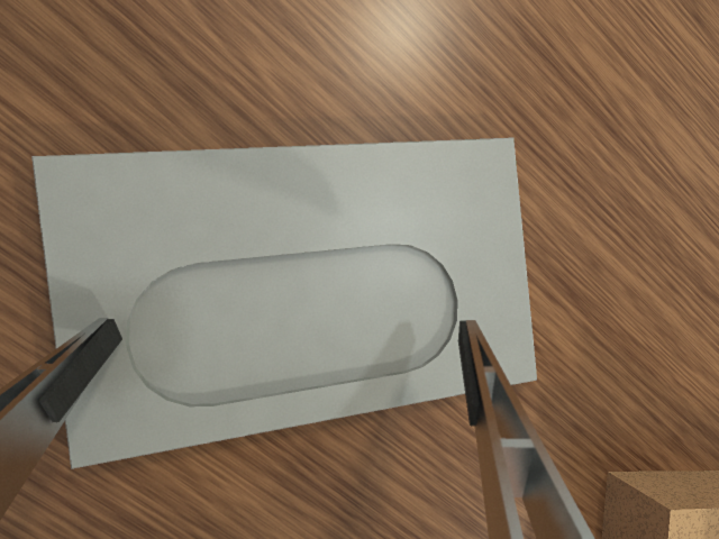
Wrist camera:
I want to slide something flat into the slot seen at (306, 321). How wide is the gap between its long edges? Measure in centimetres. 5 centimeters.
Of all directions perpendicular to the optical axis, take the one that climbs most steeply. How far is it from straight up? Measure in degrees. 80 degrees.
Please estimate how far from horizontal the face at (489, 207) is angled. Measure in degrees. 0 degrees.
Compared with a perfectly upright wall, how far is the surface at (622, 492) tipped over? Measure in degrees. 0 degrees.
